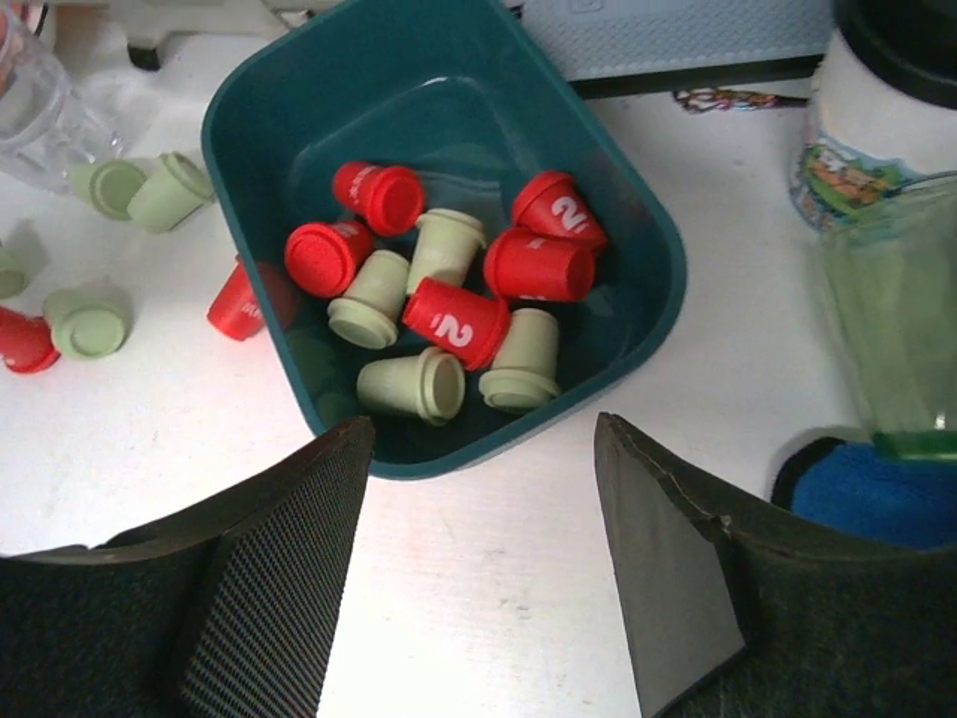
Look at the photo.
Question: Direction check: does moving the blue cloth at (x=856, y=492) to the cup mean going left or right in the image?
Answer: left

Question: Seen from the wrist camera, is moving the blue cloth at (x=856, y=492) toward the dark teal storage basket at (x=440, y=89) a move to the right or to the left?
Answer: left

Question: Okay, so there's the dark teal storage basket at (x=440, y=89). Is the blue cloth at (x=856, y=492) closer to the camera than that, or farther?
Answer: closer

